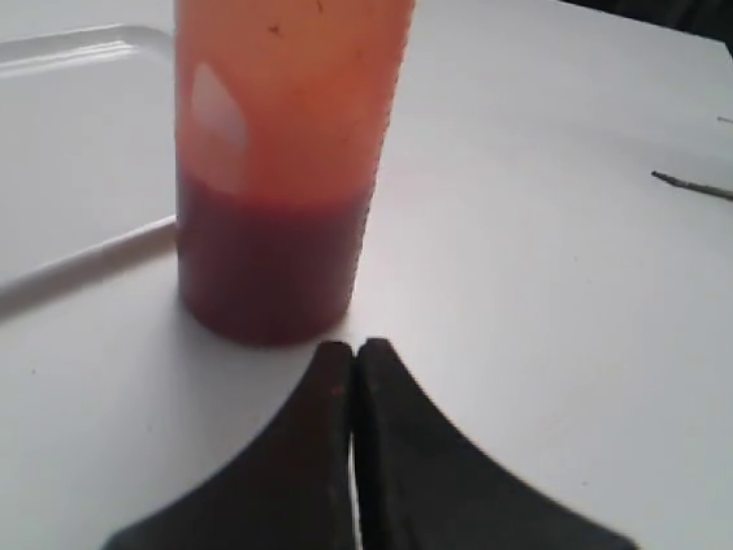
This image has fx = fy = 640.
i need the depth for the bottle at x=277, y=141 ~0.176 metres
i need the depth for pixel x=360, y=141 ~0.187 metres
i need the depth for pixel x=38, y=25 ~0.401 metres
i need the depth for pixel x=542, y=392 ~0.245 metres
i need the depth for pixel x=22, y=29 ~0.394 metres
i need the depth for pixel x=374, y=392 ~0.101 metres
